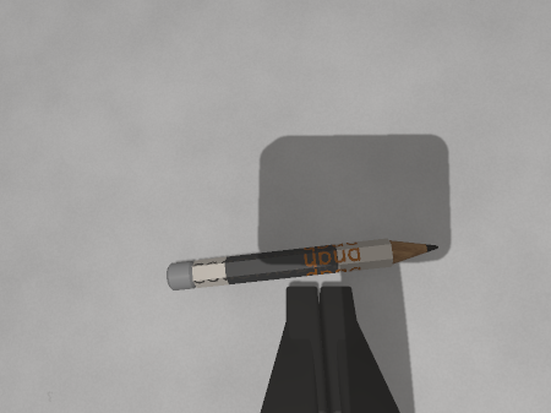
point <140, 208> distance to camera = 14.7 cm.
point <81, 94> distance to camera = 15.7 cm.
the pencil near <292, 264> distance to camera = 13.0 cm.
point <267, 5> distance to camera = 15.7 cm.
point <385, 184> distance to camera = 14.1 cm.
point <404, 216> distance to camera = 13.8 cm.
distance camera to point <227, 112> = 15.1 cm.
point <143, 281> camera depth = 14.2 cm.
